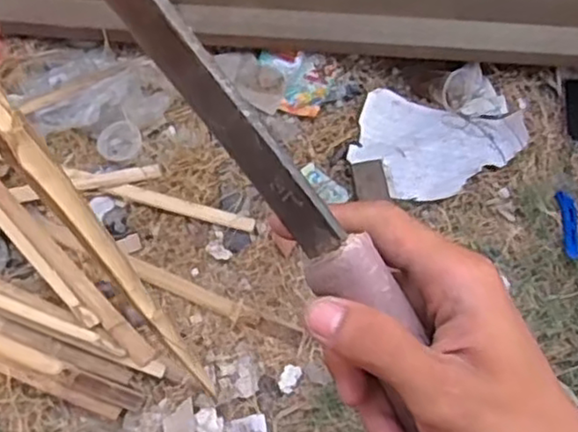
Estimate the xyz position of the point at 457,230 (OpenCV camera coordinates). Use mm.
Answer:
(262, 24, 1022)

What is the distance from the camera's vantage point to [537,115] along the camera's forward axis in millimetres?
1129

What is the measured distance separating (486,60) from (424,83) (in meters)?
0.114

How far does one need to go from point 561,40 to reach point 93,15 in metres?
0.778

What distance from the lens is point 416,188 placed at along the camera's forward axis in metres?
1.057

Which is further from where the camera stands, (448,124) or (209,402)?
(448,124)

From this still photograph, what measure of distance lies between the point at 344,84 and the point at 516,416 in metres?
0.981

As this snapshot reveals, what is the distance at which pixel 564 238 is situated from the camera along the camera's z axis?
3.186 feet

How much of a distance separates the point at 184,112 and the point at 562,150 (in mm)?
627

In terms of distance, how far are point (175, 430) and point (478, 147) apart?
637 mm

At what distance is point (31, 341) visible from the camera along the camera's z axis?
937 millimetres

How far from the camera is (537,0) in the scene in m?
1.111

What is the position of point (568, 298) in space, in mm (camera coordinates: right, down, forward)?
(407, 120, 946)

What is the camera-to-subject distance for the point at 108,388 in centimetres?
91.3

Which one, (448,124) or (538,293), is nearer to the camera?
(538,293)

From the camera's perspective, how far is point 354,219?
0.909ft

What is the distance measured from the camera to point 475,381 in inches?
9.59

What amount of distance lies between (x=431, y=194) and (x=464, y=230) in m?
0.077

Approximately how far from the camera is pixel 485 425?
9.53 inches

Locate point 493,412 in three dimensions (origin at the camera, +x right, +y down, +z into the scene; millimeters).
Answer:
(77, 73, 243)
